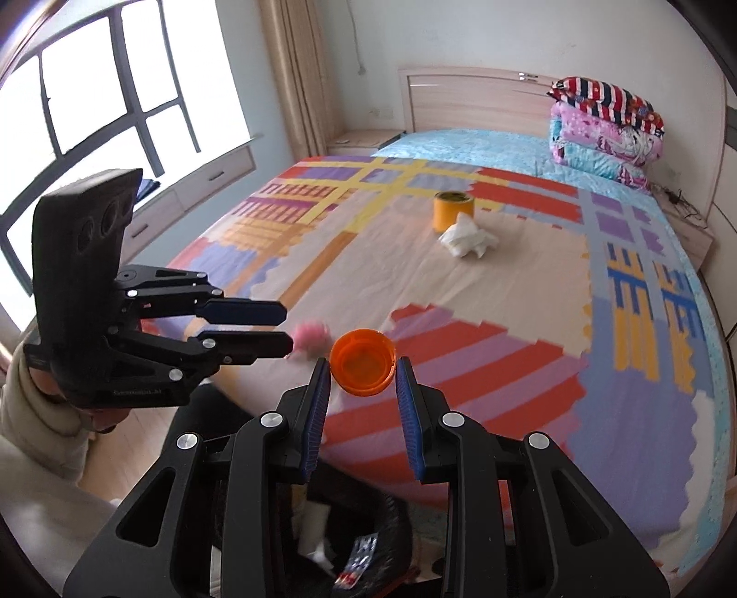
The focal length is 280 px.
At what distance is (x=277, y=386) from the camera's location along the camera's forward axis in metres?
0.221

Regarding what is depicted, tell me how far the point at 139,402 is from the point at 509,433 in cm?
21.6

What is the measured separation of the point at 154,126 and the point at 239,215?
193.2 cm

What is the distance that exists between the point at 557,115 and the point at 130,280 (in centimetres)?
184.5

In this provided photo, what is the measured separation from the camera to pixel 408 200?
38.6 centimetres

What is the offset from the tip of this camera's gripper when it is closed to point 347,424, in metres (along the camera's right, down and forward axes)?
(-0.016, 0.053, 0.061)

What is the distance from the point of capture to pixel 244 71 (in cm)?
117.6

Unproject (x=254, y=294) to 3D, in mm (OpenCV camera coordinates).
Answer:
(-130, -7, 306)

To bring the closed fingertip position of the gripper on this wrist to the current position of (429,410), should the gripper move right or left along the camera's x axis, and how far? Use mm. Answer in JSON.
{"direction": "right", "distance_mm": 19}

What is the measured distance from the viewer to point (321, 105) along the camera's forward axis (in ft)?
5.448

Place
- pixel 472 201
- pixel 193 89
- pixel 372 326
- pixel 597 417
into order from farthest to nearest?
pixel 193 89
pixel 472 201
pixel 372 326
pixel 597 417

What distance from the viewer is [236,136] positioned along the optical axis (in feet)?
4.938

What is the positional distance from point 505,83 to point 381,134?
0.989 meters

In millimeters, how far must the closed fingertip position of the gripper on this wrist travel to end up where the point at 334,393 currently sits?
91

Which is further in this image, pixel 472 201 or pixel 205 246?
pixel 205 246

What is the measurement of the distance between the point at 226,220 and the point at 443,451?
52.5 centimetres

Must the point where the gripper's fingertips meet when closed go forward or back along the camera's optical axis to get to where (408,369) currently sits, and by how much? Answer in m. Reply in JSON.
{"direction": "back", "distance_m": 0.021}

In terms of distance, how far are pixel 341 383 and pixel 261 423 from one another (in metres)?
0.051

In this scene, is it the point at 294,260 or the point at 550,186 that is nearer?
the point at 294,260

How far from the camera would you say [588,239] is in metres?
0.274

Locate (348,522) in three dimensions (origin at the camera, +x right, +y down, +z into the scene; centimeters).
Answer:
(-2.8, 31.5, 30.9)

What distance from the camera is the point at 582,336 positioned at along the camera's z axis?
0.196 m

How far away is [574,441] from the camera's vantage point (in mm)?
142

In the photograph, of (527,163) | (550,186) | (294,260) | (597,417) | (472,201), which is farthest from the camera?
(527,163)

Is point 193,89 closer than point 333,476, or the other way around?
point 333,476

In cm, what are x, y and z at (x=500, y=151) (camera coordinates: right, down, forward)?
(70.1, -78.6, 122.6)

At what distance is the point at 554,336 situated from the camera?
0.203m
